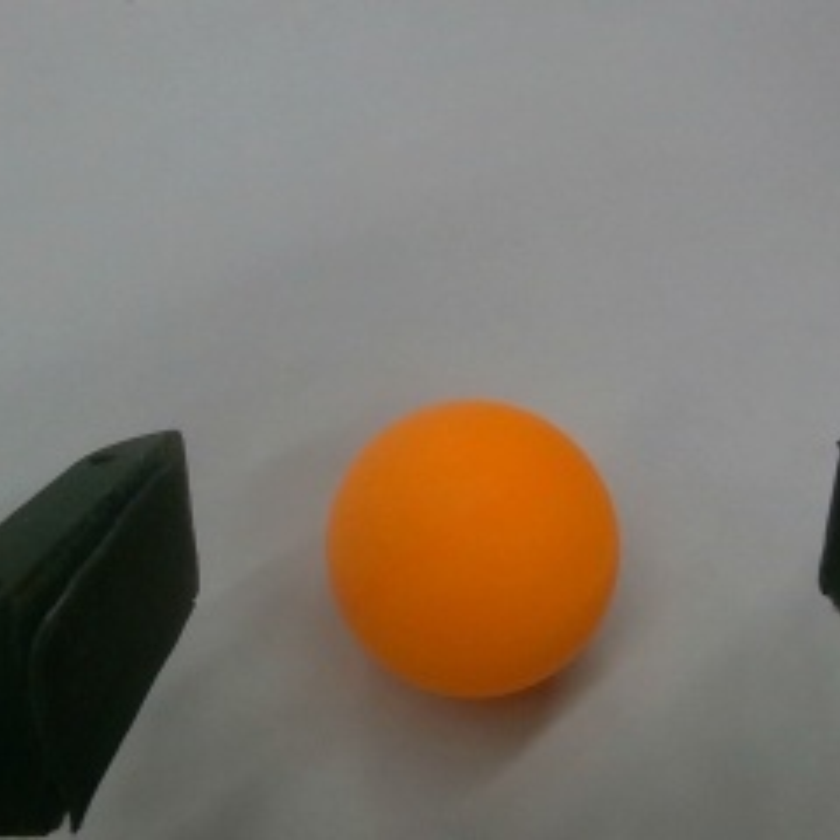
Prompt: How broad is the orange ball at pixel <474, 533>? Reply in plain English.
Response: About 3.8 cm across.

